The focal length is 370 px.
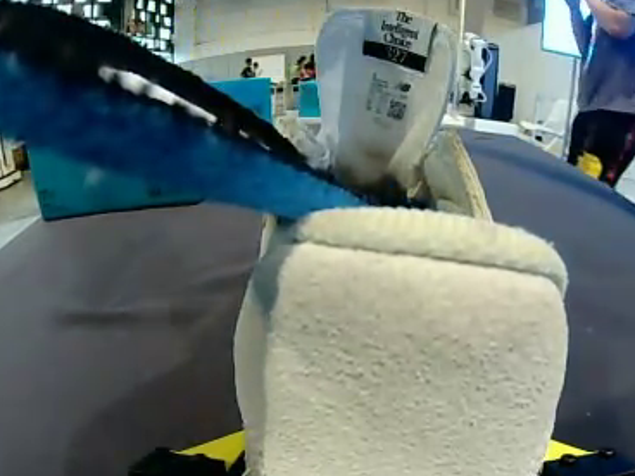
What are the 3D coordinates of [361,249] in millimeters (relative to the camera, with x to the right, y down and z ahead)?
(6, 2, 52)

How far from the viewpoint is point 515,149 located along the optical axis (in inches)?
28.36

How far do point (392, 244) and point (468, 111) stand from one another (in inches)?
177.69

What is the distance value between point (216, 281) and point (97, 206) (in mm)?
303

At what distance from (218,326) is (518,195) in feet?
1.28

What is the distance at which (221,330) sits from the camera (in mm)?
206

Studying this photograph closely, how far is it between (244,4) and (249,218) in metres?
7.60

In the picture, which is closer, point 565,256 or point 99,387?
point 99,387

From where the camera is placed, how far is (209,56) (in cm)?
658.9

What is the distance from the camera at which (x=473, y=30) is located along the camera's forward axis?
4.97 metres

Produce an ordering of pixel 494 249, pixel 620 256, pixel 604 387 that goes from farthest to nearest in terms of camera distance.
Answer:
pixel 620 256 > pixel 604 387 > pixel 494 249

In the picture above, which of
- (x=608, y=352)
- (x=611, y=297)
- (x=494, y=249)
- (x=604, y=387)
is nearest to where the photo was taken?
(x=494, y=249)

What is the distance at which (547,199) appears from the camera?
0.41m

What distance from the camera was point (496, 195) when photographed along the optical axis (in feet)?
1.35

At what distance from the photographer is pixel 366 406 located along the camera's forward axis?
0.156ft

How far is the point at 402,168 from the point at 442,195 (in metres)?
0.04

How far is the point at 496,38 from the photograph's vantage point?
468.3 cm

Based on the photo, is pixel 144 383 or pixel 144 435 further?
pixel 144 383

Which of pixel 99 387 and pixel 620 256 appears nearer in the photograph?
pixel 99 387

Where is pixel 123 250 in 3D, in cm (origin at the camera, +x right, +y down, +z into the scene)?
(-18.9, 0.6, 31.8)

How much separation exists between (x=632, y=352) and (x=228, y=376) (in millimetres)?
239

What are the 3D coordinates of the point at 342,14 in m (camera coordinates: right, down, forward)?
(0.006, -0.107, 0.151)

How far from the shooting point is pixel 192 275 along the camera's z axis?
0.27 meters
